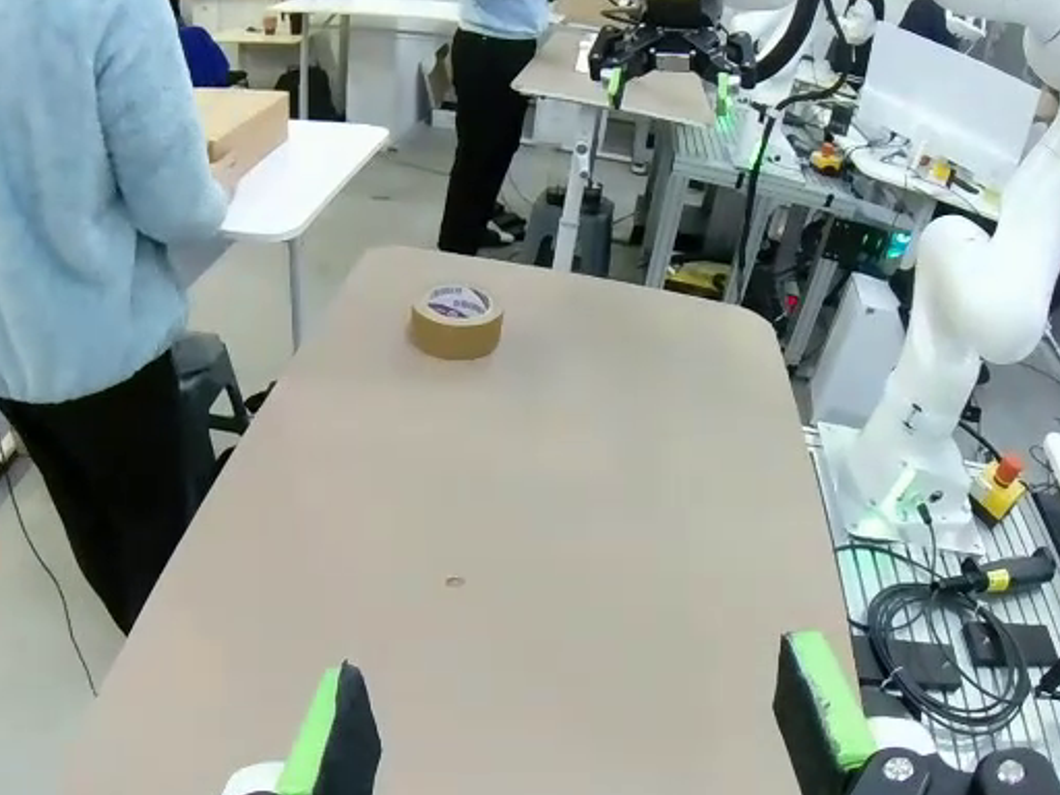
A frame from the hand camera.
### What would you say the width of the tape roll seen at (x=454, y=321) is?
10.8 cm

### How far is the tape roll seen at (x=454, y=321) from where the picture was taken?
83.6 cm

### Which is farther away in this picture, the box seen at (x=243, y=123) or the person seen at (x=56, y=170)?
The box

